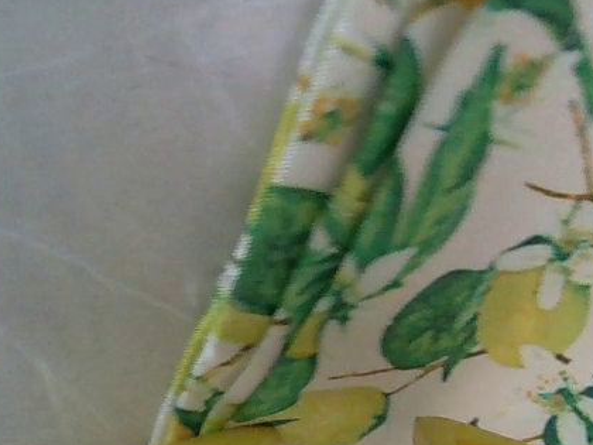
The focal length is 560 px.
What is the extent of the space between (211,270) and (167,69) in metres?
0.03

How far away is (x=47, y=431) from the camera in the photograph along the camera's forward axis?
0.257ft

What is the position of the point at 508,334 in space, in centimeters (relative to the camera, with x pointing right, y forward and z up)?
(3.5, 8.8, -1.8)

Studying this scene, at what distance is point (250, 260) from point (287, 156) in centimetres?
1.5

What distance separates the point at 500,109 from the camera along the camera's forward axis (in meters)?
0.07

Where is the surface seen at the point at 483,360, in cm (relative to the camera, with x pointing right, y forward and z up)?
(3.1, 9.0, -2.3)

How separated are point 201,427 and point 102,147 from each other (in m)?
0.04

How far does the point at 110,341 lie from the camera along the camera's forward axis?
74 millimetres

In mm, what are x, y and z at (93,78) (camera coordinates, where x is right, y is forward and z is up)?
(-21, 59, 15)

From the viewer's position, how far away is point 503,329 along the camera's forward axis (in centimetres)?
8.7

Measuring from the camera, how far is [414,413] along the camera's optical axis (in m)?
0.09

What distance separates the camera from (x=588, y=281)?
8.7 centimetres

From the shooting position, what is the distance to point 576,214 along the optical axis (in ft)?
0.26

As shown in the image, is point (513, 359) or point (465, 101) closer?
point (465, 101)

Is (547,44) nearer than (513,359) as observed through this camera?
Yes

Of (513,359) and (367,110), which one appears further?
(513,359)

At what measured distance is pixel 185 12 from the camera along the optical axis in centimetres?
5.8

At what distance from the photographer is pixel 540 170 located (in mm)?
72

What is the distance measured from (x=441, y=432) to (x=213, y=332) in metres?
0.04

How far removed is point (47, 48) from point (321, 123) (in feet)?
0.10

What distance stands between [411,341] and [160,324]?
0.04 metres
